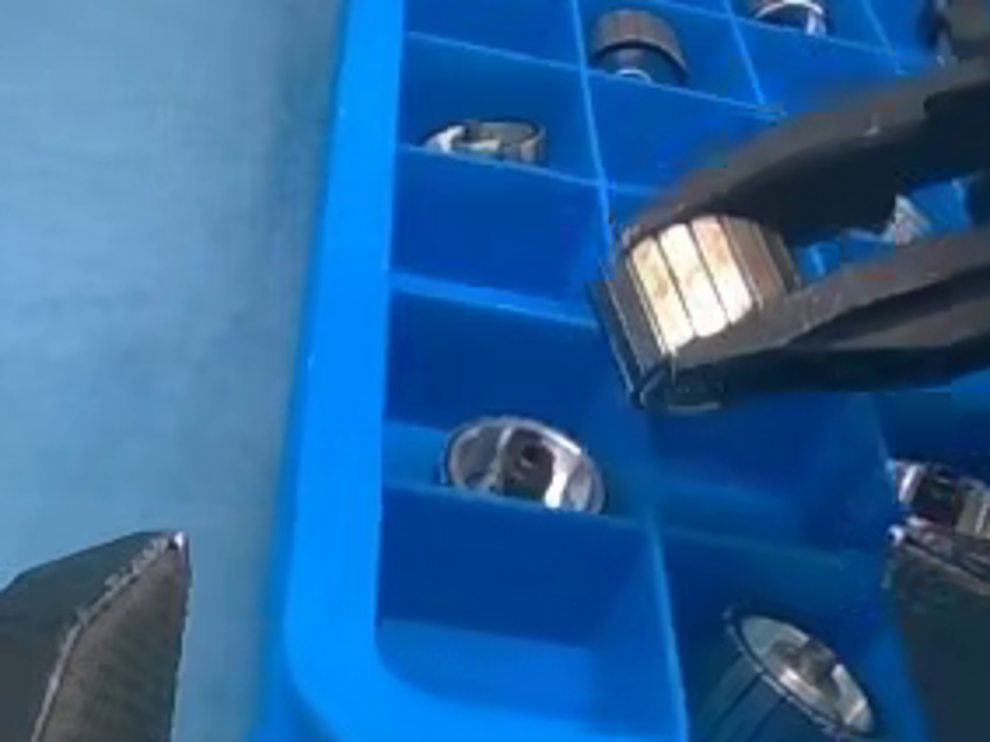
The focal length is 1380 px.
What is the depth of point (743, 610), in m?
0.231
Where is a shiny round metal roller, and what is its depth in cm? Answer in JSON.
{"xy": [505, 456], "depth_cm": 24.7}
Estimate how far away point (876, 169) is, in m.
0.234
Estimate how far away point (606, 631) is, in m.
0.235
